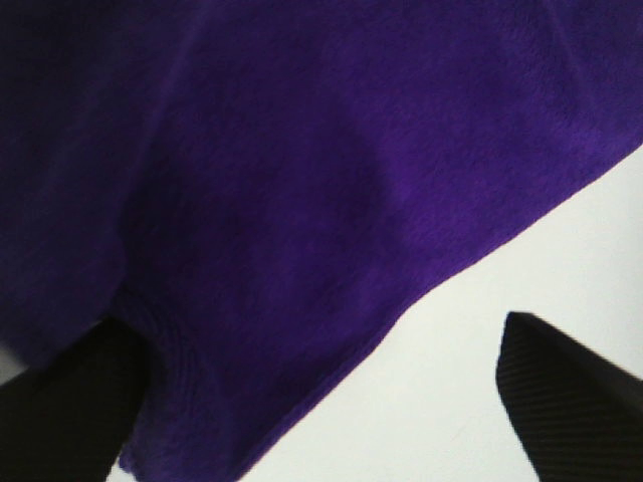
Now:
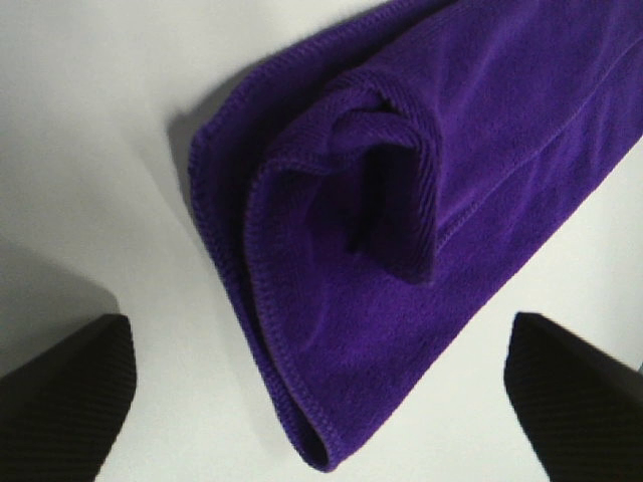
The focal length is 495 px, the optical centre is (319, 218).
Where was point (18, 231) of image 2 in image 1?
out of view
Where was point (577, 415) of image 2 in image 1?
on the gripper
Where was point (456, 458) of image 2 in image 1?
[379, 436]
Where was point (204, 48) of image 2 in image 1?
out of view
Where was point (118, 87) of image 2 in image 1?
out of view
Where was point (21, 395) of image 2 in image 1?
on the gripper
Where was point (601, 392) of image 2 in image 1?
on the gripper
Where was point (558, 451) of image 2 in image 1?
on the gripper
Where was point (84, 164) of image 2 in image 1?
out of view
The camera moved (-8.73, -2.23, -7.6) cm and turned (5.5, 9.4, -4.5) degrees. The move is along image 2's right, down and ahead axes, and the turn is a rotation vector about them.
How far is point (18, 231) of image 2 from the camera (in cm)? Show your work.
Match in image 1: out of view, so can't triangulate
Depth ≈ 11.6 cm
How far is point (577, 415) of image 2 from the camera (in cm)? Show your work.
Match in image 1: it moves with the camera, so can't triangulate
Depth ≈ 9.4 cm
